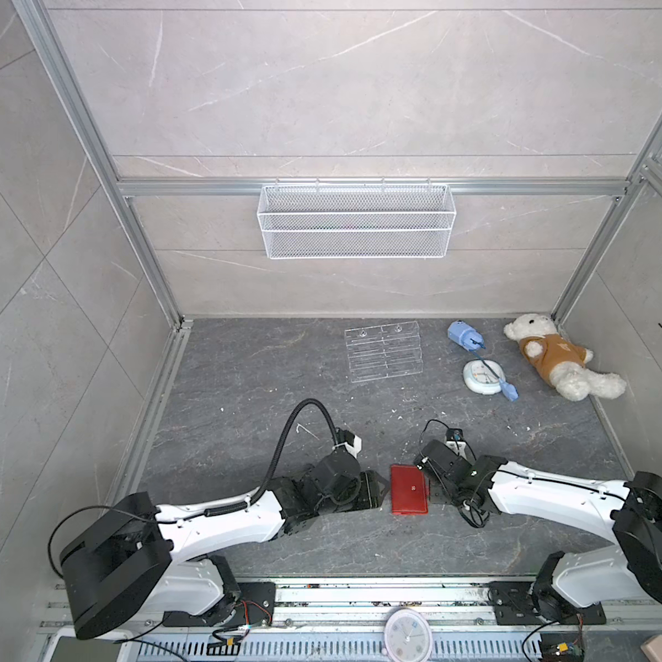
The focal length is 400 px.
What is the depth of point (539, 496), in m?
0.54
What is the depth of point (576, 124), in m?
0.85
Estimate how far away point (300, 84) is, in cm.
78.5
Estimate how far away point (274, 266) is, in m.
1.13
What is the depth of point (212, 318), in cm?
124.7
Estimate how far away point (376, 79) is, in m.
0.78
